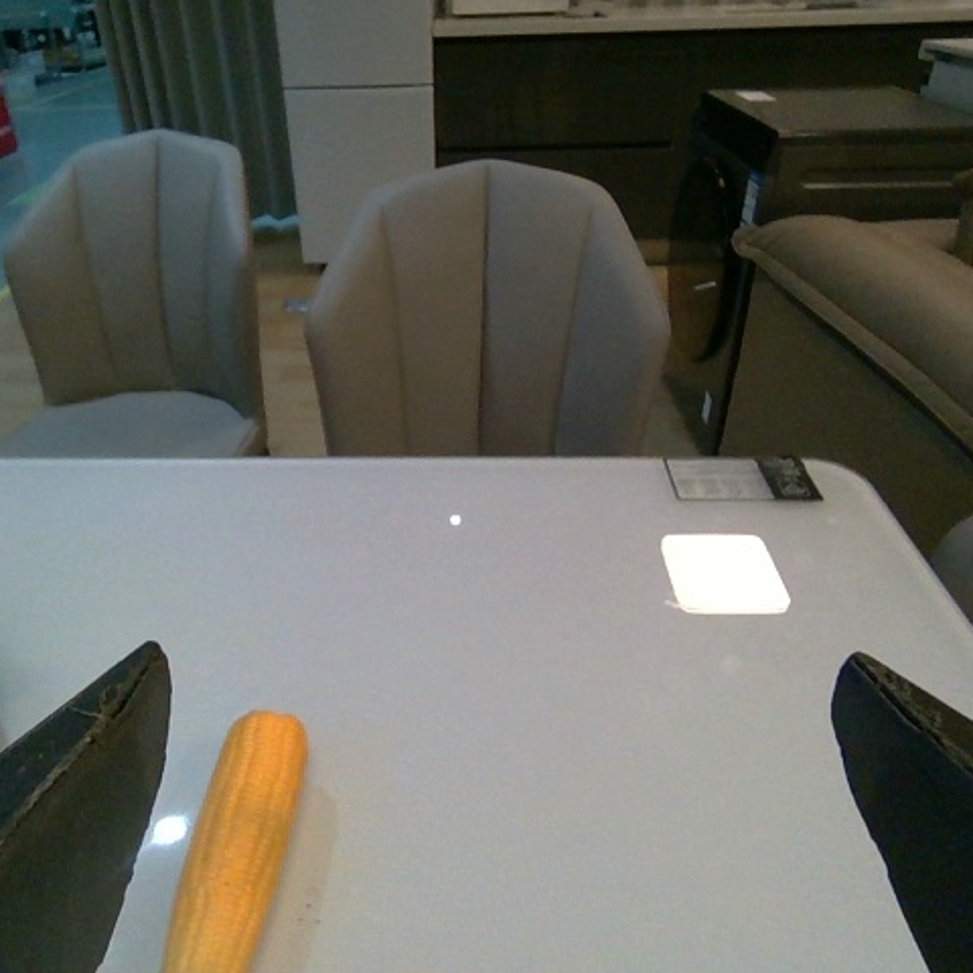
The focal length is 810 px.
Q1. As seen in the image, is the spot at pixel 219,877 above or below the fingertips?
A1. below

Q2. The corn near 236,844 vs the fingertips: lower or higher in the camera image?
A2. lower

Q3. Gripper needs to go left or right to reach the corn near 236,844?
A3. left

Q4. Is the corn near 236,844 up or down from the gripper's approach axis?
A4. down

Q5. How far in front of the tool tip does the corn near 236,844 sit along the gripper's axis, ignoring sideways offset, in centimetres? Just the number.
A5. 18.4

